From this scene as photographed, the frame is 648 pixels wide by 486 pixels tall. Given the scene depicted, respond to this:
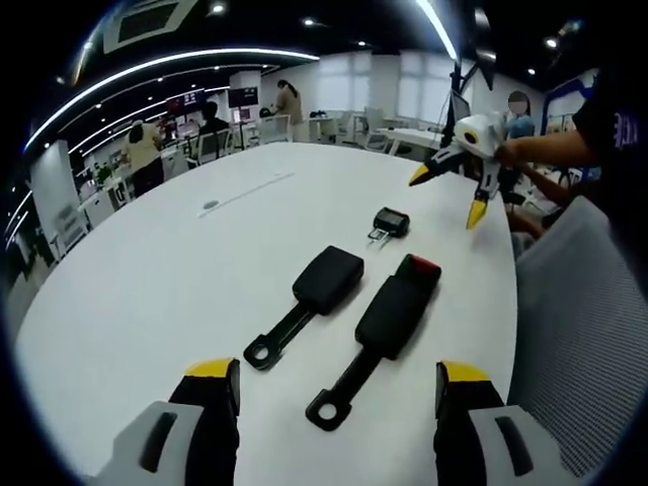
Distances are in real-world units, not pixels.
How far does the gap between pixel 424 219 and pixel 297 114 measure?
11.809ft

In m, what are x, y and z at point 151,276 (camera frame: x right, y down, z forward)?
(-0.284, 0.030, 0.247)

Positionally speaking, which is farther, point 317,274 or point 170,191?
point 170,191

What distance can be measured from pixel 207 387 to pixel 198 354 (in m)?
0.136

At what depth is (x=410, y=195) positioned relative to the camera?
1.453 feet

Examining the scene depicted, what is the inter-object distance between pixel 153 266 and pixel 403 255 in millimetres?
397

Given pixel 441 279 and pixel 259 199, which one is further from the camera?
pixel 259 199

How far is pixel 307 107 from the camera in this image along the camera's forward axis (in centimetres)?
424.4

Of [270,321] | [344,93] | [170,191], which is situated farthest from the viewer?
[344,93]

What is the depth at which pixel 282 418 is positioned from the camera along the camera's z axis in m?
0.134

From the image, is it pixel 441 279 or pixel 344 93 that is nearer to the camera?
pixel 441 279

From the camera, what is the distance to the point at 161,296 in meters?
0.221

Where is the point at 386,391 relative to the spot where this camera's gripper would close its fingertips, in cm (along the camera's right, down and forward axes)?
(4.2, 5.5, 3.7)

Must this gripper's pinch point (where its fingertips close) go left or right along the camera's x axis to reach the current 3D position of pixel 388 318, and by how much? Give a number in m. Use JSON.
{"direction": "right", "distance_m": 0.046}

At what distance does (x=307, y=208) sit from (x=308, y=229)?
0.072m

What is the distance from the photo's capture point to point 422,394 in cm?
14.7

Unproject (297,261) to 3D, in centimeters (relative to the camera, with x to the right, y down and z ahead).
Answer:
(-4.6, 0.5, 27.6)

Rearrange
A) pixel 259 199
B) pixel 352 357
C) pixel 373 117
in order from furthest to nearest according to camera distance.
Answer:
pixel 373 117
pixel 259 199
pixel 352 357

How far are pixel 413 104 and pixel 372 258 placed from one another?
4.391 m

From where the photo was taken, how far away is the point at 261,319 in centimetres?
20.8

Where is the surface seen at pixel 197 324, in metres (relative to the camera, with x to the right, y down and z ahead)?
(-0.150, 0.074, 0.197)

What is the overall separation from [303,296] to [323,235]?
12.9 cm

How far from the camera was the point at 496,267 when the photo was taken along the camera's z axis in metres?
0.267

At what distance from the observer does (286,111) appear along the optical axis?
2.924m

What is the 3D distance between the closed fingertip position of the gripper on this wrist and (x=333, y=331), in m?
0.086

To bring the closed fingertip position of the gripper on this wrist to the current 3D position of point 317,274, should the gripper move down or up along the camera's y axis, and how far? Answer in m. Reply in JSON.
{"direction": "up", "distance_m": 0.041}

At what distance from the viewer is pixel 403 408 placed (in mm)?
139
